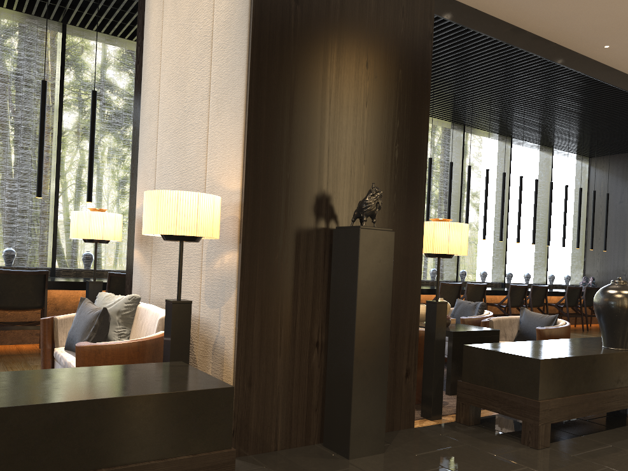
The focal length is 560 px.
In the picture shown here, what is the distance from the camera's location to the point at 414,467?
2.78 metres

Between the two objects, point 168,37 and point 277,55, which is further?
point 168,37

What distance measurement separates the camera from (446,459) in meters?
2.92

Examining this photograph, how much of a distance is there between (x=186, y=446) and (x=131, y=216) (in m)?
2.92

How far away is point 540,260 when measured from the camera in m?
13.2

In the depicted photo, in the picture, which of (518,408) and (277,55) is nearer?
(277,55)

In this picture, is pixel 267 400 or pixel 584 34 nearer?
pixel 267 400

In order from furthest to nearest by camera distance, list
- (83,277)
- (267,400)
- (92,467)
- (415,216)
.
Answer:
(83,277) > (415,216) > (267,400) > (92,467)

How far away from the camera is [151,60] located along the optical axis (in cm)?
441

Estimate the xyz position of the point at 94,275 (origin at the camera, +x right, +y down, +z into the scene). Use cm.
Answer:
(-170, 31, 435)

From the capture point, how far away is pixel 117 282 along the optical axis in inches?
227

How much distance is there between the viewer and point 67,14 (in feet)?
24.3

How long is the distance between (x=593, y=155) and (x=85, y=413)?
1425 cm

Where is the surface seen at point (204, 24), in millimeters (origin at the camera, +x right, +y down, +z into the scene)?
(-670, -1288, 3525)

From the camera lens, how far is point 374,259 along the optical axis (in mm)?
2955

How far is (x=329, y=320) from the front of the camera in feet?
10.1

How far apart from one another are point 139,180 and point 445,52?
496cm

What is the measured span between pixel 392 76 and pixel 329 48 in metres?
0.47

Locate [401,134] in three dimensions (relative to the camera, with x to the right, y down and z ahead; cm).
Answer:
(53, -61, 346)

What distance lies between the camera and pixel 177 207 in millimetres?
2638

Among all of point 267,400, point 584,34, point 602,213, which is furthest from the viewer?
point 602,213

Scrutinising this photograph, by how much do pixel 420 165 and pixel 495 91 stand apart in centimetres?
649

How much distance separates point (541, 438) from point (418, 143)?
6.20ft
